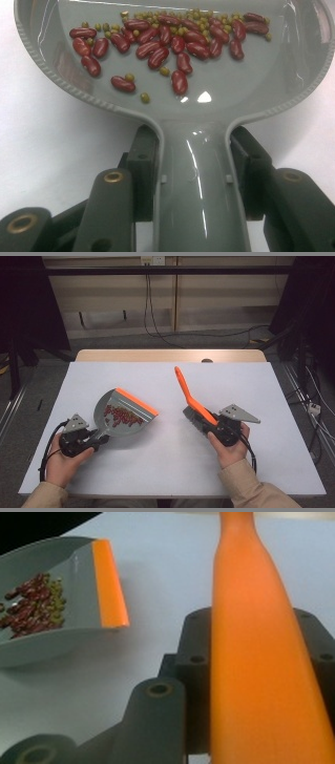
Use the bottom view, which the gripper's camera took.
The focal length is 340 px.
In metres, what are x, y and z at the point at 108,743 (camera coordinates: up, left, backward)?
(-0.021, 0.011, -0.072)

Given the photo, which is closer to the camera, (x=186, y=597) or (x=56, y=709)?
(x=56, y=709)

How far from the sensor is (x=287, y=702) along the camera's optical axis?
2.67 inches

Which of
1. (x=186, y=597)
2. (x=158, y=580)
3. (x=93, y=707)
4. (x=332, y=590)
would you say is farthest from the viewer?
(x=158, y=580)

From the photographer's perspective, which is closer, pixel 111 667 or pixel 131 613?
pixel 111 667

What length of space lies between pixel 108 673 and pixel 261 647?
0.606 feet

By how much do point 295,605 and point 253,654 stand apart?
7.55 inches

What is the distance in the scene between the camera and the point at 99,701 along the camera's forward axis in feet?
0.765

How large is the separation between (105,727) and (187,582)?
0.543 ft

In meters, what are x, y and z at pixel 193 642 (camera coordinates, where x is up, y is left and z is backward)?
(-0.001, -0.007, -0.090)

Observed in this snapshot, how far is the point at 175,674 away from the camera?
0.083 meters

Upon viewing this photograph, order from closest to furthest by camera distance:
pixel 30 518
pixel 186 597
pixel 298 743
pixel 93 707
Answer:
1. pixel 298 743
2. pixel 93 707
3. pixel 186 597
4. pixel 30 518

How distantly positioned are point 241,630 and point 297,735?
0.102 feet

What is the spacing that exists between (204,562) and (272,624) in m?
0.275

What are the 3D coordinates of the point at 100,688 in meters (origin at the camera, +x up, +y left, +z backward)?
(-0.034, 0.044, -0.242)

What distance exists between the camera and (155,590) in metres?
0.332

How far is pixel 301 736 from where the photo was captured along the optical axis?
0.204ft

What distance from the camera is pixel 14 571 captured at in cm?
37.8

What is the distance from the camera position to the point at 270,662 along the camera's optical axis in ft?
0.250

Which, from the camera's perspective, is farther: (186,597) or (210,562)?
(210,562)

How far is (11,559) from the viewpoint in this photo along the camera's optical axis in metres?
0.377

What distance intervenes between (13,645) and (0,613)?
0.448ft

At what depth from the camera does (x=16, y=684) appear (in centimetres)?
27.5
